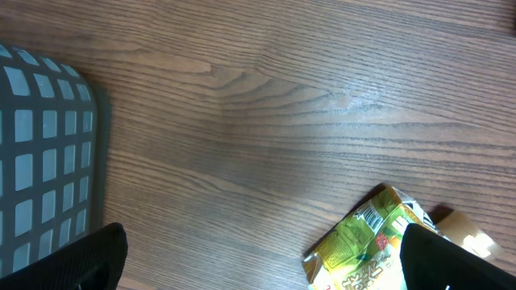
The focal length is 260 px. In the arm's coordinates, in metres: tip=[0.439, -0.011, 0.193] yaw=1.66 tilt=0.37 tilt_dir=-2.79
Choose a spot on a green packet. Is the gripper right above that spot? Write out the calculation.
Green packet: at (351, 263)
Going straight down, the gripper lands at: (276, 157)
Error right in the picture ≈ 0.078 m
Error up in the picture ≈ -0.097 m
Picture right, in the arm's axes = (cos(yaw), sin(yaw)) = (cos(1.66), sin(1.66)) = (-0.089, 0.996)
Picture up, in the arm's axes = (-sin(yaw), cos(yaw)) = (-0.996, -0.089)
Move = error right × picture right + error up × picture up = 0.078 × (-0.089, 0.996) + (-0.097) × (-0.996, -0.089) = (0.090, 0.086) m
New position = tip + move = (0.439, -0.011) + (0.090, 0.086) = (0.529, 0.075) m
Distance to move = √(0.090² + 0.086²) = 0.124 m
Lined up (within 0.02 m)? 0.124 ≥ 0.02, so no
